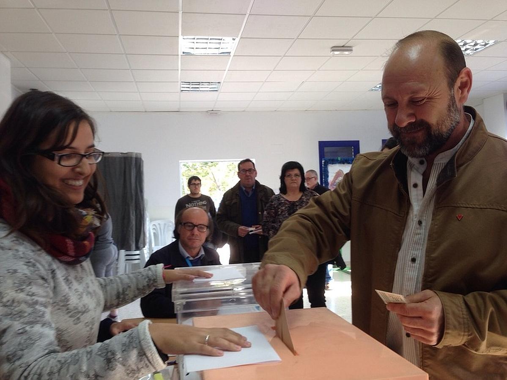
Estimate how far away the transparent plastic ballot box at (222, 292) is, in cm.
109.8
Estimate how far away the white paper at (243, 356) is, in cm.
59.7
